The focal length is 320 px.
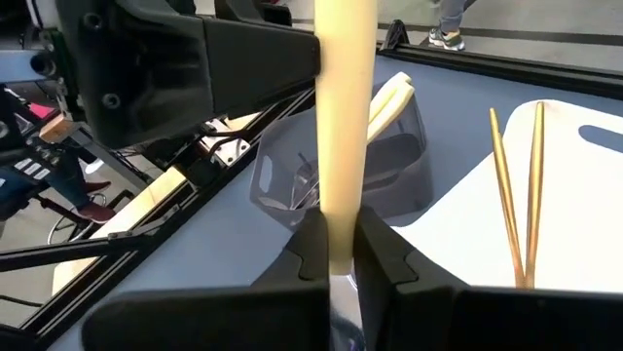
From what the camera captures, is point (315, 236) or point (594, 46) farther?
point (594, 46)

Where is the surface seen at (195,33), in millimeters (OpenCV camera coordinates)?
(-37, -44, 100)

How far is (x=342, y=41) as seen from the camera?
0.083 meters

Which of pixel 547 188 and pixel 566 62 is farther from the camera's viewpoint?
pixel 566 62

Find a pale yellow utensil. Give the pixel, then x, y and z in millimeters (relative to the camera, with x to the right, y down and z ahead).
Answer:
[343, 127], at (9, -13, 89)

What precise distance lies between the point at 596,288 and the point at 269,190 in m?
0.313

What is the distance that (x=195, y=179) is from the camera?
0.518m

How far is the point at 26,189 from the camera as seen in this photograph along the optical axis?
1653mm

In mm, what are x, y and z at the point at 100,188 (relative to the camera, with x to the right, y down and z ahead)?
(-1538, 108, 2304)

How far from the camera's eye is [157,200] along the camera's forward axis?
59.9 cm

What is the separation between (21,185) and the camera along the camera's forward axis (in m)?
1.628

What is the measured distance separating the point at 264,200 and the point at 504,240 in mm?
242

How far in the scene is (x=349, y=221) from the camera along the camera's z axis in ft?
0.312

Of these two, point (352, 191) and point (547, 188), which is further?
point (547, 188)

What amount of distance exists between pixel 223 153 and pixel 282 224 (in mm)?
225

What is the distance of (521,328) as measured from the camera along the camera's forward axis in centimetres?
3.6

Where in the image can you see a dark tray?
(390,167)

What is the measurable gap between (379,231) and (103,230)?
69.7 cm

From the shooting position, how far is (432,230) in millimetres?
271
